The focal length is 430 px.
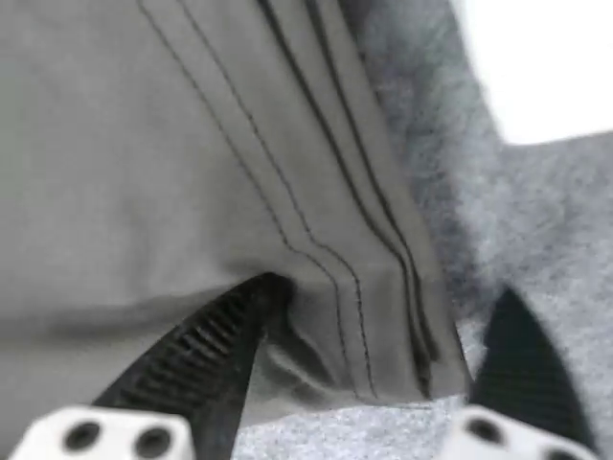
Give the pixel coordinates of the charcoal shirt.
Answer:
[145, 144]

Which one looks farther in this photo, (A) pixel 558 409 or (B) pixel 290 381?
(B) pixel 290 381

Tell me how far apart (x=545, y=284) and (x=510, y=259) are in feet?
0.043

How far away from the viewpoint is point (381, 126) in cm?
9.2

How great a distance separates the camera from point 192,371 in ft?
0.298

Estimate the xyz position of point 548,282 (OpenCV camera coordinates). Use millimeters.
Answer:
(63, 15, 112)

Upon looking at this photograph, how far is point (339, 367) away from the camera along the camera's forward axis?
0.126m

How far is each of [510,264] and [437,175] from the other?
32mm

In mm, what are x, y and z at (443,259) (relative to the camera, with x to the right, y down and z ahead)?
(36, 9, 108)

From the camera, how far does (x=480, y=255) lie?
0.355ft

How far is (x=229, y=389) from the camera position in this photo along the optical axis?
9.2 cm

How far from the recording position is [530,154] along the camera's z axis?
0.094m

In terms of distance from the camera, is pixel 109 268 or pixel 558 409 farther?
pixel 109 268

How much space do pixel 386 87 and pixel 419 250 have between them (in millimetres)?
40

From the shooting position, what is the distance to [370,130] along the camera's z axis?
9.2cm

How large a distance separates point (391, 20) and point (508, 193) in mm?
46

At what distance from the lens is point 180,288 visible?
12.1 centimetres

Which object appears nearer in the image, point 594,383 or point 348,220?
point 348,220
